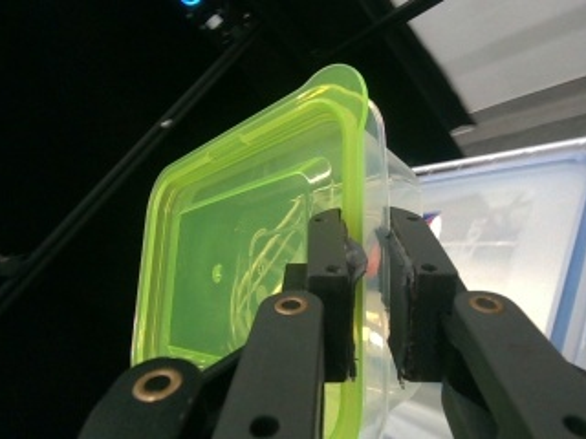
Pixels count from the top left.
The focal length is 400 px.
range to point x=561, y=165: 17cm
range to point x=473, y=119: 184cm
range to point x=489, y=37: 152cm
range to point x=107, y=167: 108cm
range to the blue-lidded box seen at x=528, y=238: 16cm
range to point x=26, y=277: 98cm
